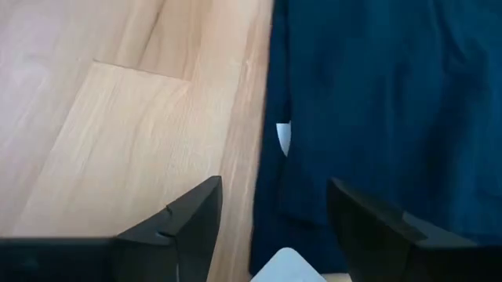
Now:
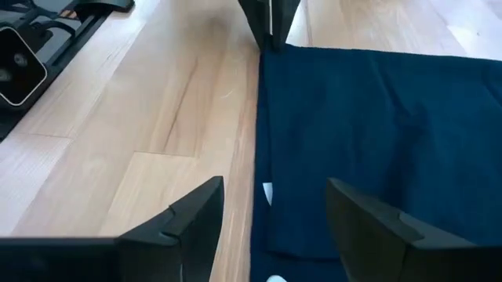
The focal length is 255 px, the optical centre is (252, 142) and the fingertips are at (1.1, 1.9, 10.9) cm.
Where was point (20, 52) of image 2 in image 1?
out of view
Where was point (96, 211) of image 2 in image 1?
[33, 145]
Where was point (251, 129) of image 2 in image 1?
[263, 49]
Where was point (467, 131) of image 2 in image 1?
out of view
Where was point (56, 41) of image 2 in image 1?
out of view
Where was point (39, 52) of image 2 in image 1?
out of view
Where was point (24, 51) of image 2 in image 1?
out of view
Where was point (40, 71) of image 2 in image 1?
out of view
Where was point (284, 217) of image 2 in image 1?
[302, 176]
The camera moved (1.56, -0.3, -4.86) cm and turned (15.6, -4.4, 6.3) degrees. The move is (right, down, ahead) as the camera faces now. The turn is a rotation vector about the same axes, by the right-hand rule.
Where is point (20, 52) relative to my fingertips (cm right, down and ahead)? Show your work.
Match in image 1: out of view, so can't triangulate
Depth by eye ≈ 18.0 cm
Right of the camera ≈ -16.6 cm
Down from the camera ≈ -6.5 cm
From the fingertips = (right, down, depth) - fingertips = (-16.6, -6.5, 18.0) - (1.1, 1.9, 10.9) = (-17.7, -8.4, 7.1) cm
Between the fingers? no
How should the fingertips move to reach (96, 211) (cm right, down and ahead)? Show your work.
Match in image 1: (33, 145)
Lens distortion: small
With the camera's turn undone = (33, 145) rotated by (-15.6, 4.4, -6.3) degrees = (60, 237)
Parallax in x = 60 - 96 = -36 px
Pixels from centre = 60 - 252 = -192 px
Depth = (focal length * move right - pixels from centre * move ahead) / parallax = (255 * 1.56 - (-192) * (-4.86)) / (-36) = (397.8 - 933.12) / (-36) = -535.32 / (-36) = 14.9 cm
Right of the camera = (x - centre x) * depth / focal length = (96 - 252) * 14.9 / 255 = -9.1 cm
Down from the camera = (y - centre y) * depth / focal length = (211 - 142) * 14.9 / 255 = 4.0 cm
From the fingertips = (right, down, depth) - fingertips = (-9.1, 4.0, 14.9) - (1.1, 1.9, 10.9) = (-10.2, 2.1, 4.0) cm
Between the fingers? no
